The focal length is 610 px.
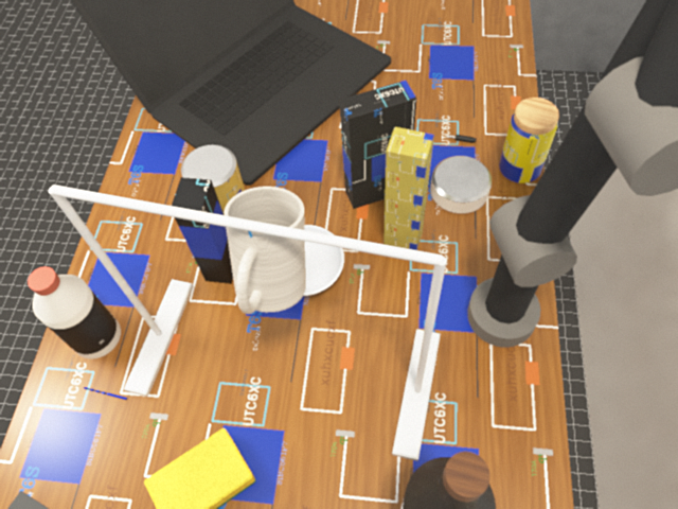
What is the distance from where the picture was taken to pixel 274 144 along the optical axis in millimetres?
958

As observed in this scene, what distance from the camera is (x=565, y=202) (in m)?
0.550

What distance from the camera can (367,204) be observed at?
0.901 metres

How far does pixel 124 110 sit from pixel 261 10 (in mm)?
1032

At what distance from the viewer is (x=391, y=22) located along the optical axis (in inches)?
43.78

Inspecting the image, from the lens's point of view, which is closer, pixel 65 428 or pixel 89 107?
pixel 65 428

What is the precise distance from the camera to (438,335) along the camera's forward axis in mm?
778

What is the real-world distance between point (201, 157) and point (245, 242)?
0.335 meters

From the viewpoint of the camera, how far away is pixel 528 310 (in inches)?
30.12

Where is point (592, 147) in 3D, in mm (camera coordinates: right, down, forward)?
(206, -86, 496)

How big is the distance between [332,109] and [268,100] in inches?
4.26

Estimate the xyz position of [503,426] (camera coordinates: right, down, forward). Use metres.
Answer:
(0.195, 0.204, 0.726)

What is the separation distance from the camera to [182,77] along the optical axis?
1.029 meters

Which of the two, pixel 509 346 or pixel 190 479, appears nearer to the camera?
pixel 190 479

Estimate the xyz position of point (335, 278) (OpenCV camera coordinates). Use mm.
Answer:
(-5, 31, 809)

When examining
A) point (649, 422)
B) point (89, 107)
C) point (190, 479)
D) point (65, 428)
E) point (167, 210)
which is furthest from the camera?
point (89, 107)

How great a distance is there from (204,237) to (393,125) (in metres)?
0.274

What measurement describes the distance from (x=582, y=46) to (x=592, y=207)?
67.5 centimetres

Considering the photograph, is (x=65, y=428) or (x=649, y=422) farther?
(x=649, y=422)

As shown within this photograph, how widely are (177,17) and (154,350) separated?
554mm

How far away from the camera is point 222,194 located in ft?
2.691

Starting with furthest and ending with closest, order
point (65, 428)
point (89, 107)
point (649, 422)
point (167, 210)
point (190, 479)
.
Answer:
point (89, 107), point (649, 422), point (65, 428), point (190, 479), point (167, 210)

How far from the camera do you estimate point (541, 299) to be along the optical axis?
810 mm
